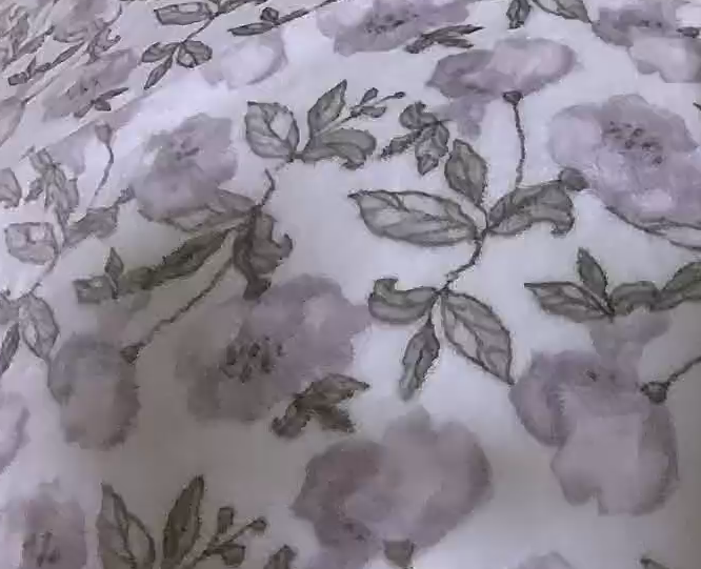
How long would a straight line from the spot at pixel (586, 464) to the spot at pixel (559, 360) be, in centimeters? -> About 3.8 cm.
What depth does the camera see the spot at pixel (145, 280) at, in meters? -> 0.285 m, roughly.
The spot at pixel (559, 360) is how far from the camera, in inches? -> About 8.3 in from the camera.
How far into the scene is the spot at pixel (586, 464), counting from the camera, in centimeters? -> The camera is 19.0 cm from the spot at pixel (586, 464).
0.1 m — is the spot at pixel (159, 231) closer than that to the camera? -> no
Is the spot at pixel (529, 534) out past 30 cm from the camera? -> no
